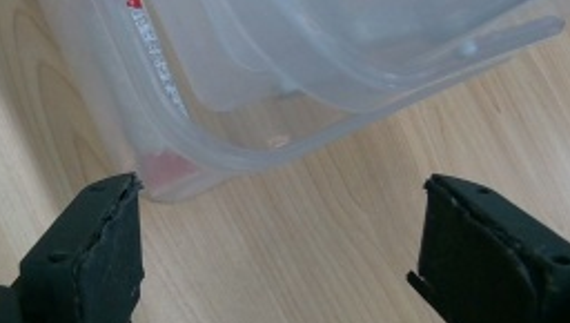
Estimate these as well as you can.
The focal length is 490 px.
From this vantage point, how far off is the spot at (x=105, y=148) in mm? Reply in plain English. Answer: The range from the camera to the spot at (x=105, y=148) is 225 mm.
520 mm: is the spot at (x=156, y=27) farther than that from the camera? Return a boolean. Answer: false
How far does the spot at (x=192, y=290) lie from the point of view of this shot in mm? Reply in plain English. Answer: Looking through the camera, the spot at (x=192, y=290) is about 228 mm away.
please estimate depth for the spot at (x=359, y=279)
(Unit: mm) Reply in plain English. Answer: In this image, the depth of the spot at (x=359, y=279) is roughly 277 mm.
The spot at (x=241, y=123) vs the spot at (x=468, y=214), which is nearer the lens? Reply in plain English. Answer: Of the spot at (x=241, y=123) and the spot at (x=468, y=214), the shallower in depth is the spot at (x=468, y=214).
Where along the depth axis is the spot at (x=482, y=212), counting from the camera in mm? Reply in plain English. Answer: Along the camera's viewing axis, the spot at (x=482, y=212) is 86 mm out.
